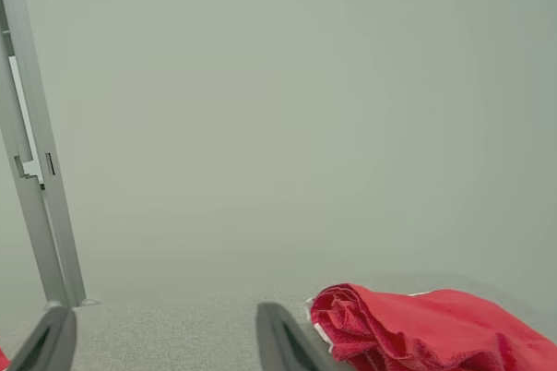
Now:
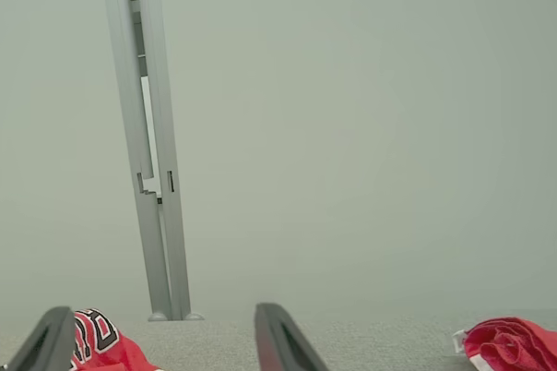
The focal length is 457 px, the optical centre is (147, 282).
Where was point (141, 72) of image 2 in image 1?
[8, 51]
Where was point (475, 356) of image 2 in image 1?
[316, 323]
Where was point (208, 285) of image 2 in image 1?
[100, 269]
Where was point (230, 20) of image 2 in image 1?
out of view
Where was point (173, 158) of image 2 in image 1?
[50, 139]
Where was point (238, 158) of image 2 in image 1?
[117, 138]
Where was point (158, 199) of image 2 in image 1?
[40, 185]
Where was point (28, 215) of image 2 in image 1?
out of view
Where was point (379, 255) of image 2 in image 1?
[260, 228]
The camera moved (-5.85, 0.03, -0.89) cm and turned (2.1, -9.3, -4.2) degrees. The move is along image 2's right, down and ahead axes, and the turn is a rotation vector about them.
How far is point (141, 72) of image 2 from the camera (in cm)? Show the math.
Match in image 1: (8, 51)
Lens distortion: small
Corrected for the turn = (8, 51) rotated by (-2.1, 9.3, 4.2) degrees = (103, 72)
Parallax in x = 103 - 141 = -38 px
Pixels from centre = 103 - 147 = -44 px
Depth = (focal length * move right - pixels from centre * move ahead) / parallax = (457 * (-5.85) - (-44) * (-0.89)) / (-38) = (-2673.45 - 39.16) / (-38) = -2712.61 / (-38) = 71.4 cm
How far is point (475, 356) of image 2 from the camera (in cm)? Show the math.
Match in image 1: (316, 323)
Lens distortion: small
Corrected for the turn = (316, 323) rotated by (-2.1, 9.3, 4.2) degrees = (403, 360)
Parallax in x = 403 - 475 = -72 px
Pixels from centre = 403 - 147 = 256 px
Depth = (focal length * move right - pixels from centre * move ahead) / parallax = (457 * (-5.85) - 256 * (-0.89)) / (-72) = (-2673.45 - (-227.84)) / (-72) = -2445.61 / (-72) = 34.0 cm
